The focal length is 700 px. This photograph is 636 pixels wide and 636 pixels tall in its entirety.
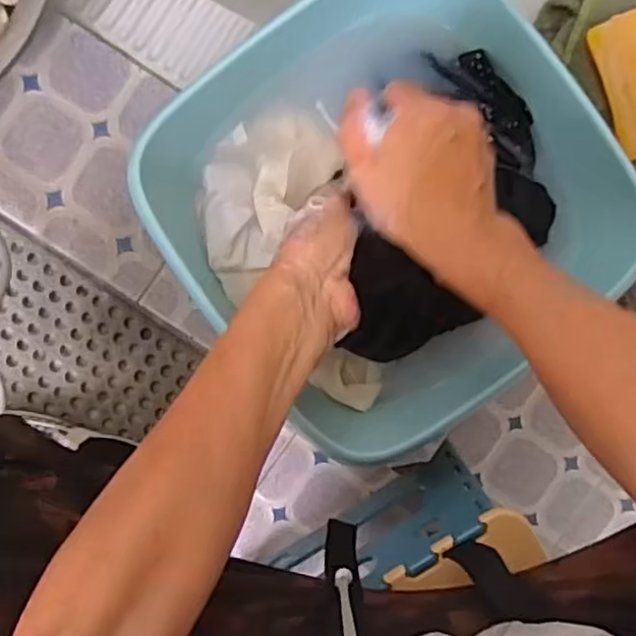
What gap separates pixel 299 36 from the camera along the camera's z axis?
1.848ft

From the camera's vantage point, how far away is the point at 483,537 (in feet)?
1.694

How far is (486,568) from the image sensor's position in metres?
0.408

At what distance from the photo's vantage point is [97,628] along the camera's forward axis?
300mm

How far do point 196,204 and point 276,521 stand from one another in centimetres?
35.6

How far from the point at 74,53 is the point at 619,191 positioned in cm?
48.1

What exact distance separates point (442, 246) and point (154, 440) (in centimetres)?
19.3

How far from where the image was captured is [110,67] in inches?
25.39

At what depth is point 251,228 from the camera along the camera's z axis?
0.574 m

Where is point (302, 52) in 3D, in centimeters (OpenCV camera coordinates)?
(-1.3, -21.0, 57.6)

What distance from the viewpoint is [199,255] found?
561mm

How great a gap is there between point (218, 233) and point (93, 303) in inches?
9.10

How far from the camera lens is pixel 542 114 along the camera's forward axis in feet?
1.868

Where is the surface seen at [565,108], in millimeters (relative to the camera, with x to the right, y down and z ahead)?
(189, -158, 550)

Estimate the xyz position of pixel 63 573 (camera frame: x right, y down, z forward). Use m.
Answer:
(-0.121, 0.123, 0.320)

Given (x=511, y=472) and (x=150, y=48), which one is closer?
(x=150, y=48)

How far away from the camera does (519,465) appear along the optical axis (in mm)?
745

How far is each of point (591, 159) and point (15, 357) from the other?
0.580m

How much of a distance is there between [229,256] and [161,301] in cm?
9.6
